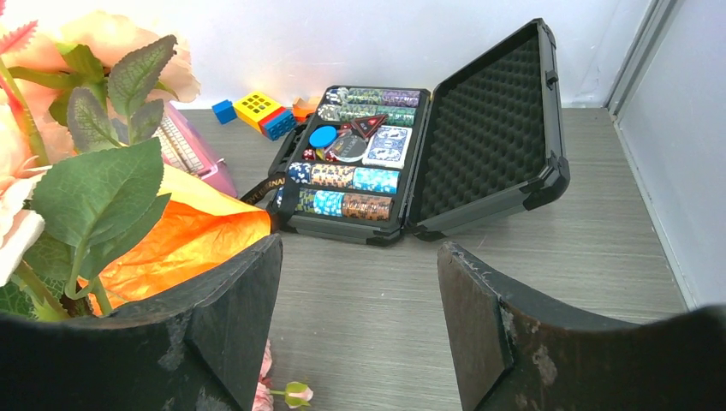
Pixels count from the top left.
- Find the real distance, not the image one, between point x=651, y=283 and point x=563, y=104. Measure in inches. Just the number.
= 15.1
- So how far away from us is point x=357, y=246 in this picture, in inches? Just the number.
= 22.3
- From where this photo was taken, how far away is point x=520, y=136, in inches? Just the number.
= 17.9
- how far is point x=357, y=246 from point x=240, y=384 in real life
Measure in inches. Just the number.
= 18.3
